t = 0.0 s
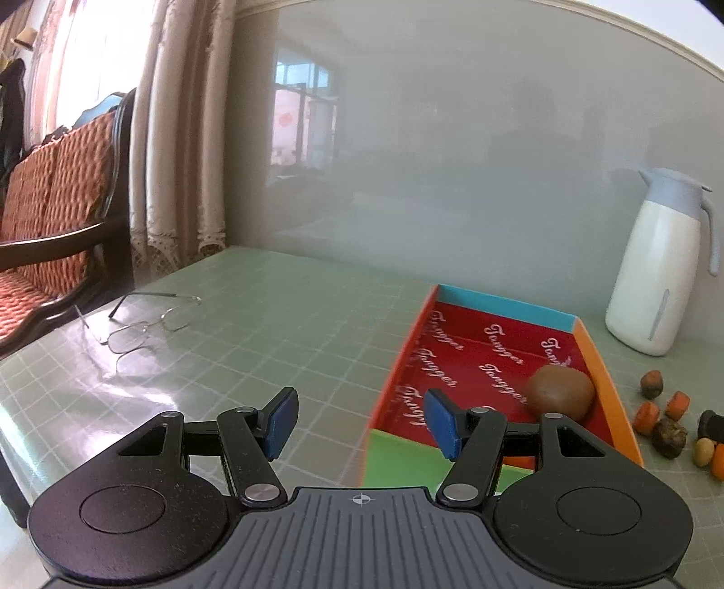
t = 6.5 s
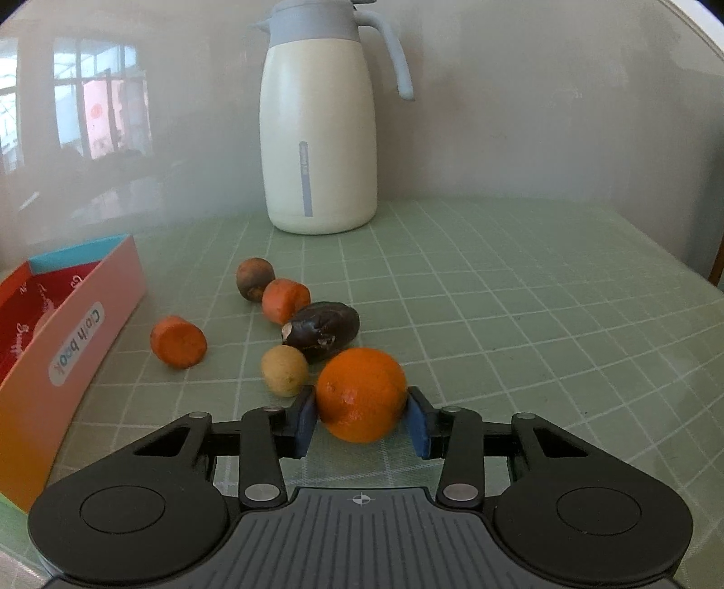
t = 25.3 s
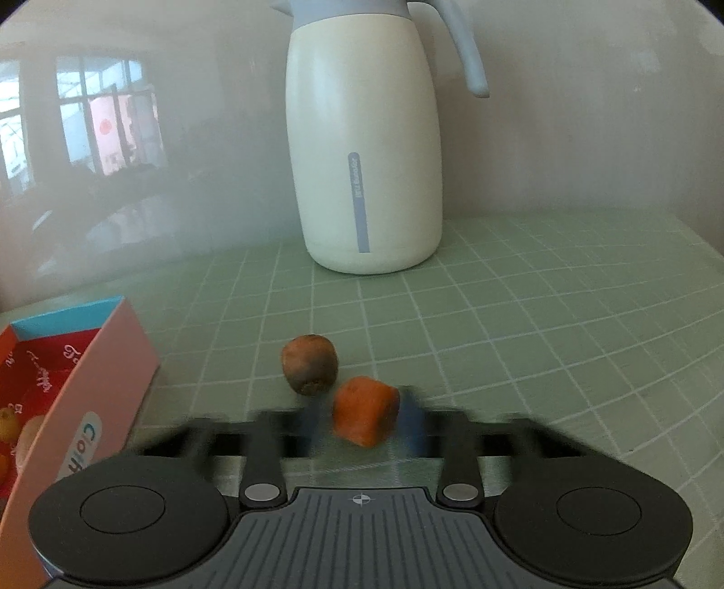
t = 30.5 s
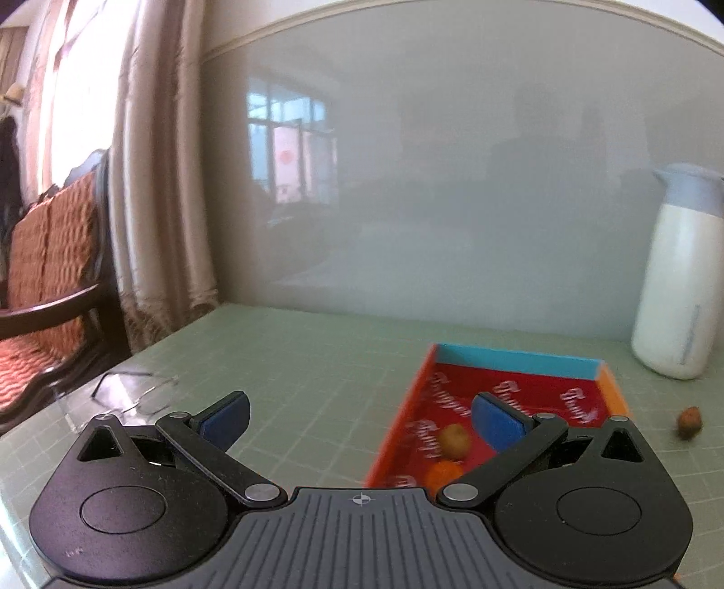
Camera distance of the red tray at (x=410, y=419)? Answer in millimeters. Close to 231mm.
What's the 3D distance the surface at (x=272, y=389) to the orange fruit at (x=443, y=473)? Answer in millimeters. 201mm or so.
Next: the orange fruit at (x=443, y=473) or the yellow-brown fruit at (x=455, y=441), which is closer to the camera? The closer one is the orange fruit.
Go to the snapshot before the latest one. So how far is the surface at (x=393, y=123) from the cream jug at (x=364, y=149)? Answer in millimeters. The distance is about 30mm.
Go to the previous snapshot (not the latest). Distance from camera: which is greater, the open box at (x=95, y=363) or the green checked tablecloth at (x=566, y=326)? The green checked tablecloth.
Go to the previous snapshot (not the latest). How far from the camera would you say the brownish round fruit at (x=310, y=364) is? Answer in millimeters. Close to 173mm.
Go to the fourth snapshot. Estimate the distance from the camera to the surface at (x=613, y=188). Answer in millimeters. About 346mm from the camera.
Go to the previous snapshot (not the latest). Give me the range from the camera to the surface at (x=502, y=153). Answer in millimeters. About 339mm from the camera.
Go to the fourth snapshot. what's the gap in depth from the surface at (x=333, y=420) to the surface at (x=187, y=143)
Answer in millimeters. Close to 209mm.
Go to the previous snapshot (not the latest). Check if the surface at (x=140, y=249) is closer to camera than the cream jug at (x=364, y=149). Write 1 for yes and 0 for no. 0
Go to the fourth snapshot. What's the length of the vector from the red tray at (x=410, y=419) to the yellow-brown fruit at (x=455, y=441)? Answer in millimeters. Straight line: 37mm.
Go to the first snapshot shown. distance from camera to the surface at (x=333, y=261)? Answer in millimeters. 613mm from the camera.
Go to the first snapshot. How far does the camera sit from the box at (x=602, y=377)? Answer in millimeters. The depth is 217mm.
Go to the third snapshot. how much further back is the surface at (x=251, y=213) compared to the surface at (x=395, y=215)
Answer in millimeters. Looks like 110mm.
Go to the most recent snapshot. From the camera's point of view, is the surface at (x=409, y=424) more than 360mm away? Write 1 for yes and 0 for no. 0
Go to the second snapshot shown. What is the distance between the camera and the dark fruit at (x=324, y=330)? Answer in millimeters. Somewhere near 175mm.
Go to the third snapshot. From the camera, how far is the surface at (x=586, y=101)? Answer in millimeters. Maybe 296mm.
